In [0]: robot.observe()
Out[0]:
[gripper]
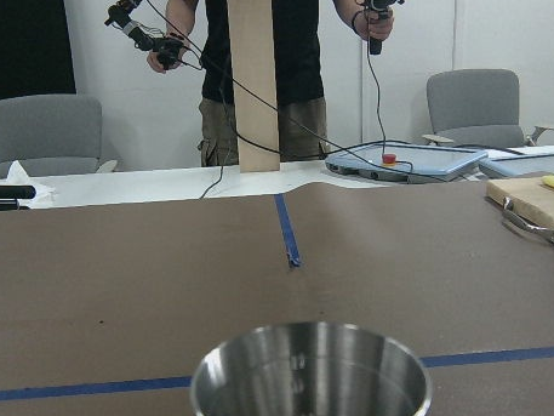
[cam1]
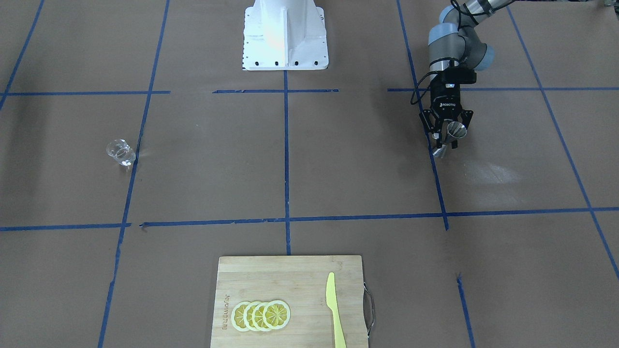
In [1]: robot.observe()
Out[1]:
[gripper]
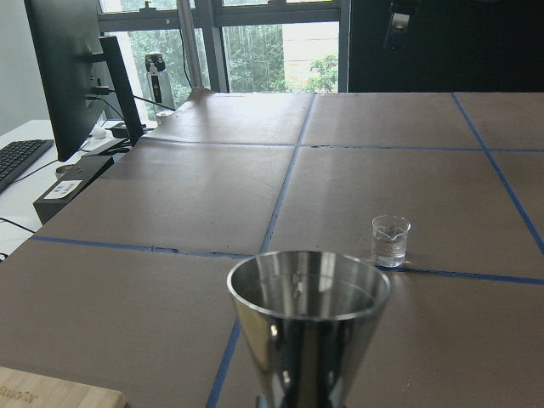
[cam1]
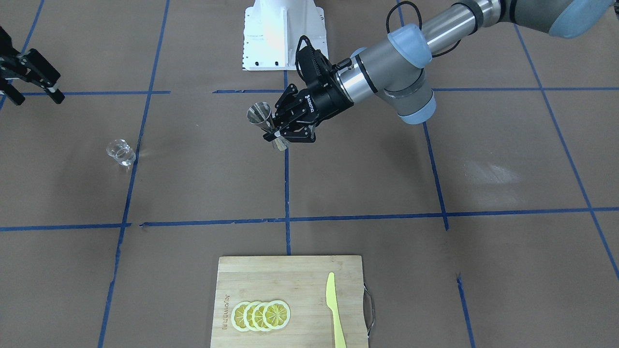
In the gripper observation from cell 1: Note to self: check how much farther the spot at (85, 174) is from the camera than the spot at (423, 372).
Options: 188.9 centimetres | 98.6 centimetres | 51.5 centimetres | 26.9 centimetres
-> 51.5 centimetres
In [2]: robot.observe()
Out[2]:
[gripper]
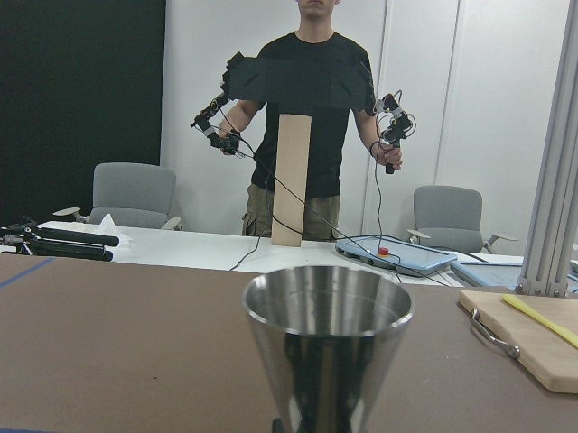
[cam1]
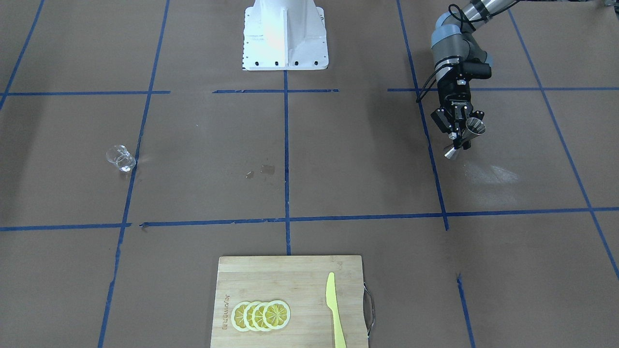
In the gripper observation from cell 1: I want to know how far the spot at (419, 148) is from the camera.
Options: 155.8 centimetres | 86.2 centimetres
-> 86.2 centimetres
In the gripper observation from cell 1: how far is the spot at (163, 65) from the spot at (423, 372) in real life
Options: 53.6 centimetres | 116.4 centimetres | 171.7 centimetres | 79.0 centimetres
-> 116.4 centimetres
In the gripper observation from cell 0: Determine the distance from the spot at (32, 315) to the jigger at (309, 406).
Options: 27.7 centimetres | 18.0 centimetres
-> 27.7 centimetres
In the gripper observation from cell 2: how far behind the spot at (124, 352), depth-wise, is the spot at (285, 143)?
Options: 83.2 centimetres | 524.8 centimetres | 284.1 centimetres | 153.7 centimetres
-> 83.2 centimetres
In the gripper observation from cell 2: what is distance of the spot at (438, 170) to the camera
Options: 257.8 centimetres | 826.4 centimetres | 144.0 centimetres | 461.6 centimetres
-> 257.8 centimetres
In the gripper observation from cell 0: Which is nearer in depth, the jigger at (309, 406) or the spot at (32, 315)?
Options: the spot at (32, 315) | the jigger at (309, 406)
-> the jigger at (309, 406)
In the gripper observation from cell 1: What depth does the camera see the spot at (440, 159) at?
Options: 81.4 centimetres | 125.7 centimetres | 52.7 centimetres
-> 81.4 centimetres
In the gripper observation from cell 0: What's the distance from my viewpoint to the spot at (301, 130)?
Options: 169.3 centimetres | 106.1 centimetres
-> 169.3 centimetres
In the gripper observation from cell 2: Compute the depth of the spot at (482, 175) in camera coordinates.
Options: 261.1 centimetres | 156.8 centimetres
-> 261.1 centimetres
